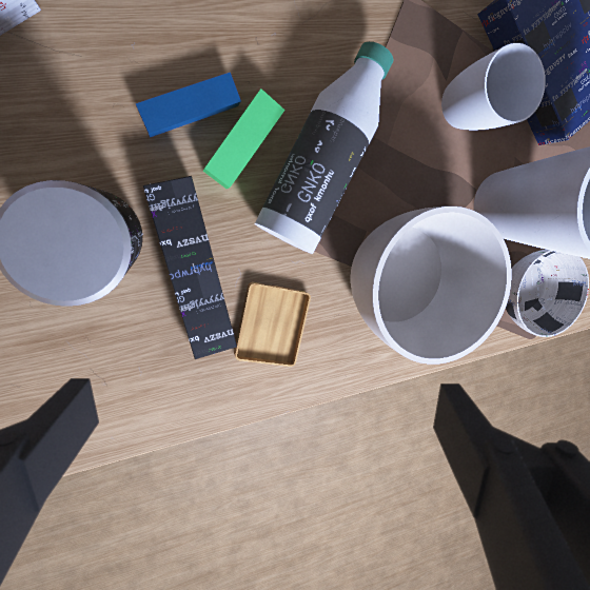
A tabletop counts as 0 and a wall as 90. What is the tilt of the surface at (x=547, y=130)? 90°
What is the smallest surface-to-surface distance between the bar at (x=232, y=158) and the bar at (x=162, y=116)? 7 millimetres
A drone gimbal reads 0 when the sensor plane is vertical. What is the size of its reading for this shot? 70°
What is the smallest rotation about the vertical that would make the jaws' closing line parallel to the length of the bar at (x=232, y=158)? 54°
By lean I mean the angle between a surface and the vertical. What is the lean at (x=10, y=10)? 0°
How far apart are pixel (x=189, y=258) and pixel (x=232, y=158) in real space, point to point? 90 millimetres
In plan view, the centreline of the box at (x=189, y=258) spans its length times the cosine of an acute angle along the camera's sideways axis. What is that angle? 78°
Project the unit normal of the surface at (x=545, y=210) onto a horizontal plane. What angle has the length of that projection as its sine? 85°
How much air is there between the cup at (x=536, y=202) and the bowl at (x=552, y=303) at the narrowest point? 13 millimetres
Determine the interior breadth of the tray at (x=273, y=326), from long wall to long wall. 58 millimetres
